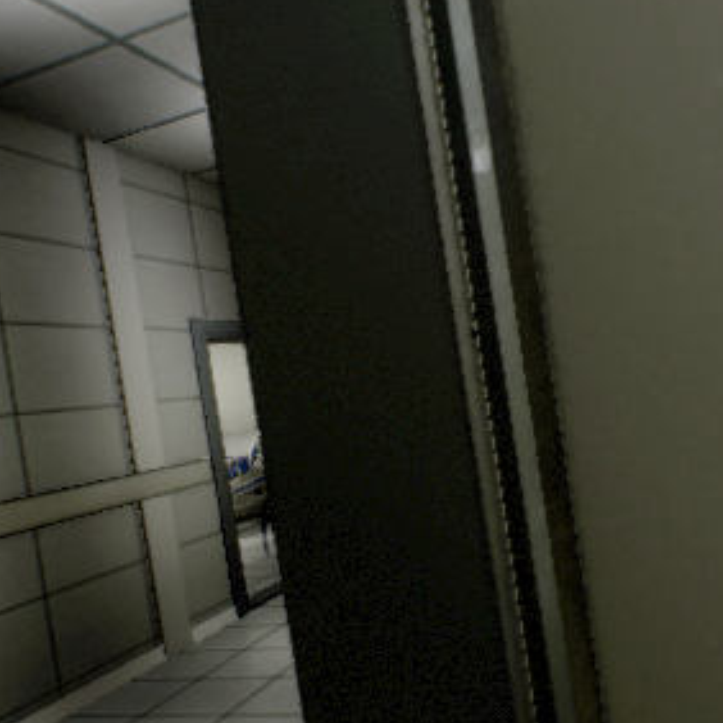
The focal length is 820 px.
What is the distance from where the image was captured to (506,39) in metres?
0.81

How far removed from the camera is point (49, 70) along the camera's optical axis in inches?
169

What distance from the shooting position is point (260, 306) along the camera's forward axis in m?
0.75

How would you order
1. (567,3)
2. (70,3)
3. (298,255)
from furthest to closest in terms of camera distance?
(70,3) → (567,3) → (298,255)

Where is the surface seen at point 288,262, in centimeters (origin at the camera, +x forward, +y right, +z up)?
(74, -6, 9)

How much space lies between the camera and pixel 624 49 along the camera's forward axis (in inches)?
30.1

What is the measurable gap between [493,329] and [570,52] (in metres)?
0.28

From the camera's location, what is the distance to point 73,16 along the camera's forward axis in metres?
3.83

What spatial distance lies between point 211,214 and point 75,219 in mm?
1572

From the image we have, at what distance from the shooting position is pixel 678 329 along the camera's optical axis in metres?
0.75

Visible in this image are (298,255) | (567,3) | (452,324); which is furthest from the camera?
(567,3)

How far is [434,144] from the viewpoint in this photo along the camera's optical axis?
707 millimetres

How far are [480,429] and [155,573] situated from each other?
15.7 ft

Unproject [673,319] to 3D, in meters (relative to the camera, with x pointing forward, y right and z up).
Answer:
(0.75, 0.29, 0.04)

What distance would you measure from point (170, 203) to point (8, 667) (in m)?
3.34

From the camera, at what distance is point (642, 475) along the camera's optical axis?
759 mm

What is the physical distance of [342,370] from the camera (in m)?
0.72

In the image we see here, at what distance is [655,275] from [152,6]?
361cm

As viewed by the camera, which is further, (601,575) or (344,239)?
(601,575)

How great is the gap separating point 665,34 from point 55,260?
4.60 metres

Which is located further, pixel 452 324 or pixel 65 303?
pixel 65 303

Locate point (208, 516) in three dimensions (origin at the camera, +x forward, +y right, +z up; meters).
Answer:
(5.79, -1.07, -1.11)
